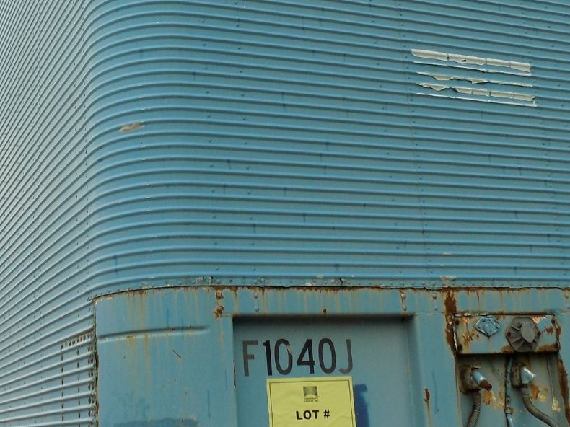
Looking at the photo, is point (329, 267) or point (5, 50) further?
point (5, 50)

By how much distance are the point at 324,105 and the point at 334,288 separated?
0.65 meters

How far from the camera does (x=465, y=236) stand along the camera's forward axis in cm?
336

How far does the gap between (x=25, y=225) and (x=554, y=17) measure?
241 centimetres

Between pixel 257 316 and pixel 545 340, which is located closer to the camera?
pixel 257 316

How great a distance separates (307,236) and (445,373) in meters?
0.67

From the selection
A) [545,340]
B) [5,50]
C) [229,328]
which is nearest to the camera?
[229,328]

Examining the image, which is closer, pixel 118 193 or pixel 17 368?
pixel 118 193

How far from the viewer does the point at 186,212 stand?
2.84m

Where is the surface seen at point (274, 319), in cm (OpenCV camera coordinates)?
(-4, 34, 292)

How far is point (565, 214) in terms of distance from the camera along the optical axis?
11.8ft

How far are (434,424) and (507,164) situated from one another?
104 cm

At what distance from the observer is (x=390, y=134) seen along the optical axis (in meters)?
3.32

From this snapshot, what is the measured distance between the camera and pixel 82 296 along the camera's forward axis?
3.00m

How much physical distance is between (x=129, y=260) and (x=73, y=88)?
79 centimetres

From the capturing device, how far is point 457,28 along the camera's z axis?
3.61 m

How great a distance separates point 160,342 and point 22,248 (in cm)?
151

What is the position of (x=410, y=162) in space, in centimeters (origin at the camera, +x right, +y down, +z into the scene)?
(44, -18, 333)

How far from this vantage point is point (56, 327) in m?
3.33

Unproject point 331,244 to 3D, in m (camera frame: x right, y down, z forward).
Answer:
(0.15, 0.10, 3.08)

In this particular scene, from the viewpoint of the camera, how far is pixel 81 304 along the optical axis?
3.01 meters

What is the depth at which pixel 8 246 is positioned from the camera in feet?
14.1

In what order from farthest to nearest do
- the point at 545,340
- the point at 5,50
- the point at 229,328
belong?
the point at 5,50 > the point at 545,340 > the point at 229,328
